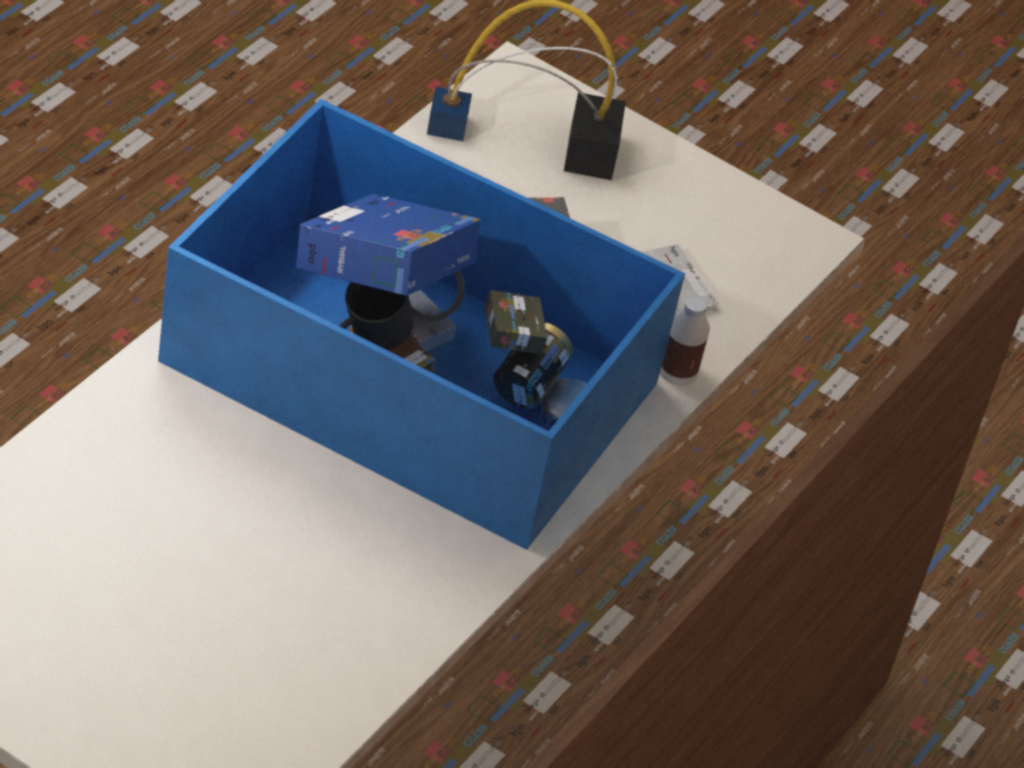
The vector from the box at <515, 322> to the bottle at <686, 344> has a length of 27 centimetres.
The range from the camera to the jar at <533, 370> is 434 centimetres.
The z-distance from the camera to the box at <515, 322> is 433 centimetres.
By my estimate, the bottle at <686, 344> is 444 centimetres from the camera.
Going straight from the spot at pixel <10, 309> to the jar at <533, 370> covers 162 centimetres.
When the spot at pixel <10, 309> and the spot at pixel <557, 242> are compared by camera distance, the farther is the spot at pixel <10, 309>.
